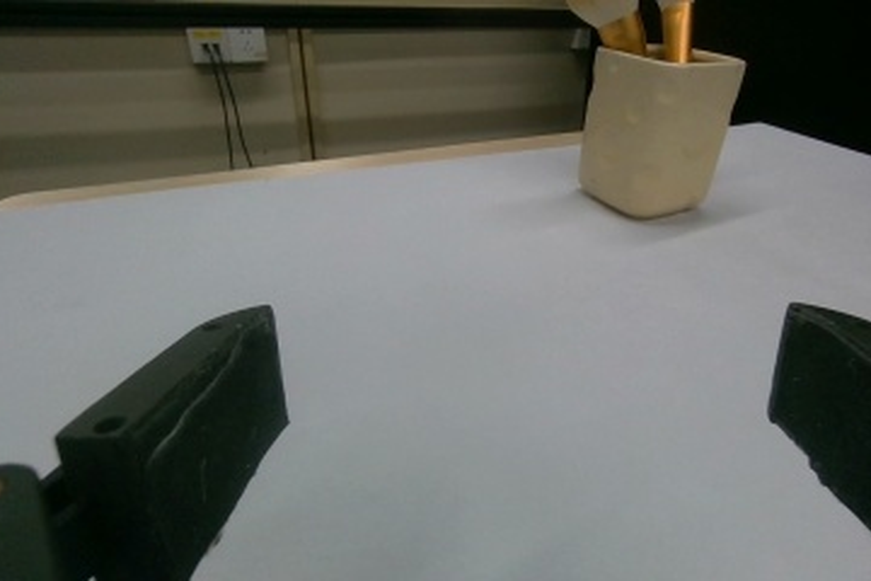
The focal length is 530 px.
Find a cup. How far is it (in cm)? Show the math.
Position in the image: (661, 102)
Edge pixels: (645, 216), (670, 63)
Size in the image = √((670 - 645)² + (216 - 63)²) = 155 px
True size ≈ 10.2 cm
Depth = focal length × true size / size in the image = 530 × 10.2 / 155 = 34.9 cm
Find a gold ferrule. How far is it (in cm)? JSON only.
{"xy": [683, 37], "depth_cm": 34.4}
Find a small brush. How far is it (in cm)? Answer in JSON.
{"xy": [623, 25], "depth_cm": 35.3}
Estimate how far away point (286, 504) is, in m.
0.176
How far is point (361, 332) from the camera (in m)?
0.256
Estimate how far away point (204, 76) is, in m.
1.272
